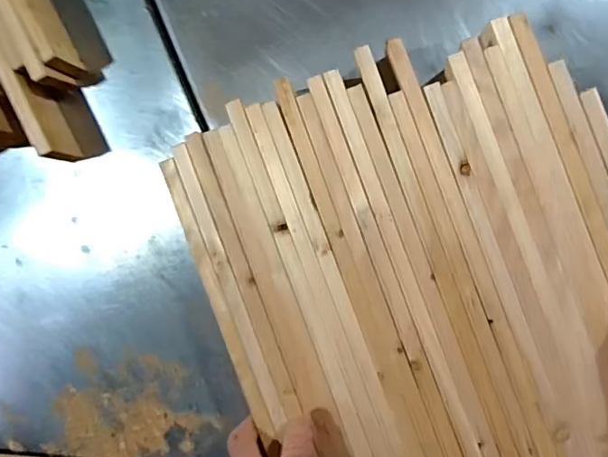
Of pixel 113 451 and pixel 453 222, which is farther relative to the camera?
pixel 113 451

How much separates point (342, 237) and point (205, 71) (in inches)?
11.45

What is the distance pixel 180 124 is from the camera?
66.3 centimetres

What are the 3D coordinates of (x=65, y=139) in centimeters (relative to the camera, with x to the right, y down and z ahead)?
(-30.6, -11.8, 65.8)

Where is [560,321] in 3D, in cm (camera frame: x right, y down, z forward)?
(27.3, 9.6, 53.0)

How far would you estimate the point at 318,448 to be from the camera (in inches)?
23.01

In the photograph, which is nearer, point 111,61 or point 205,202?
point 205,202

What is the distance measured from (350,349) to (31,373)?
1.491 feet

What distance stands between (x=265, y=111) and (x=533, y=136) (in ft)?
0.984

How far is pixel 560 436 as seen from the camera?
0.542 metres

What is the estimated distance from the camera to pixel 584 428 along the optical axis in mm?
535

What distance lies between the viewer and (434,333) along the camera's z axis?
55.8cm

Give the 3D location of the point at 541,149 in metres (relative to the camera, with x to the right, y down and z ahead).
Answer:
(0.257, -0.086, 0.523)

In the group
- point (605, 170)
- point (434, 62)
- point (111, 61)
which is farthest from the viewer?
point (111, 61)

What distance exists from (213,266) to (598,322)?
0.419 m

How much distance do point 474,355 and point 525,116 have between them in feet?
0.868

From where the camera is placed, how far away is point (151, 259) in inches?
26.94

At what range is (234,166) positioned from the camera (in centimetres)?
58.5

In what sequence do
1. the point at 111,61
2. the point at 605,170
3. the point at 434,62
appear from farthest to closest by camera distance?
the point at 111,61
the point at 434,62
the point at 605,170

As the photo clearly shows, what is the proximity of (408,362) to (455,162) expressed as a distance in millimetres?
226

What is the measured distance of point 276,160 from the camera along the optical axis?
1.892 feet

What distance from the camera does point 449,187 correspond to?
547mm

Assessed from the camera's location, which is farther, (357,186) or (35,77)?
(35,77)
